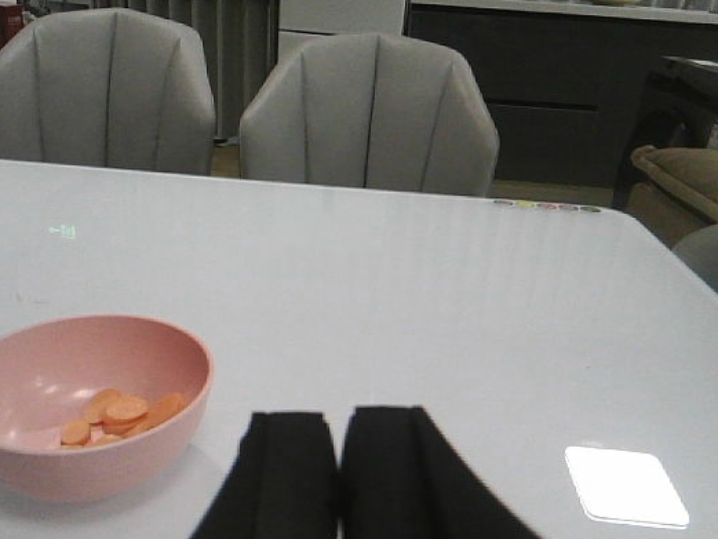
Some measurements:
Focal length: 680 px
1. From where this photo was taken, how far away is the spot at pixel (560,272)?
69.3 centimeters
2. Give me the range from the camera to the spot at pixel (288,535).
7.9 centimeters
3. Based on this photo, what's the distance between the spot at pixel (419,252) and the spot at pixel (350,465)?
62.2 centimeters
4. How far does the camera sit from the spot at pixel (113,91)?
134.2 centimeters
5. So which is further, the spot at pixel (69,275) or the spot at pixel (346,83)?
The spot at pixel (346,83)
6. Which is the far one, the spot at pixel (419,252) or the spot at pixel (350,465)?
The spot at pixel (419,252)
7. Please determine how far apart the spot at pixel (346,83) and the spot at pixel (288,535) are.
128.0 centimeters
8. I want to know how far the spot at pixel (560,272) is from the spot at pixel (69,275).
46.9 centimeters
